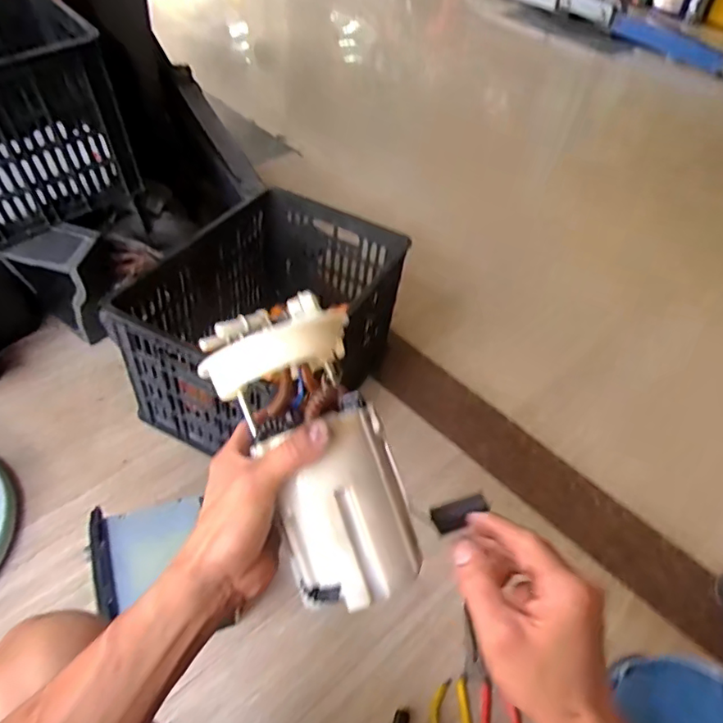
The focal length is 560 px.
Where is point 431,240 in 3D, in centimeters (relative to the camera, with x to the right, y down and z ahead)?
(19.3, -32.8, 155.6)

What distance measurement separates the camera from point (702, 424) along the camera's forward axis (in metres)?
1.21

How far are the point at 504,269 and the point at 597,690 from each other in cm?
132.1

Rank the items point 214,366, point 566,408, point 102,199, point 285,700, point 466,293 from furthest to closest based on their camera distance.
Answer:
point 466,293 > point 566,408 > point 102,199 > point 285,700 > point 214,366

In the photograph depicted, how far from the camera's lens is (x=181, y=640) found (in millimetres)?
341

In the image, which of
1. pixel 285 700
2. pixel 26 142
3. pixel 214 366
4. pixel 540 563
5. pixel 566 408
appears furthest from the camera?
pixel 566 408

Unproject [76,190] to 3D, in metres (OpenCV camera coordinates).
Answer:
(-0.511, -0.304, 1.024)

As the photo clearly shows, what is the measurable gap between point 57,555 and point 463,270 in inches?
43.88

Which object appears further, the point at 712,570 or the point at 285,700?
the point at 712,570

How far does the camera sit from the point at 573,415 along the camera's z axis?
1.22 metres

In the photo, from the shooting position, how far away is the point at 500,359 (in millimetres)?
1315

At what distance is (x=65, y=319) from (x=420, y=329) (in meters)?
0.76

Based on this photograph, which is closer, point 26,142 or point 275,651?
point 275,651

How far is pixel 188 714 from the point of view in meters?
0.72

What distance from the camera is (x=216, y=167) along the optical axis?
1511 mm

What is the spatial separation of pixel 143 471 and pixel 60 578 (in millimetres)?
212

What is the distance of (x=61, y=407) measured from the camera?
3.441ft

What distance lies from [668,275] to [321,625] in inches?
52.59

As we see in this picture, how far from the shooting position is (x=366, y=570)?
0.37 meters

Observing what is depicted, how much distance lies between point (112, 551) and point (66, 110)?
2.317ft

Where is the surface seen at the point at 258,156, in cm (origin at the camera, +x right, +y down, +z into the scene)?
(-31.6, -62.4, 176.0)

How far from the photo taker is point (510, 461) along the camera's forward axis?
1099 millimetres

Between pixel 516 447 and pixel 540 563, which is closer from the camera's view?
pixel 540 563
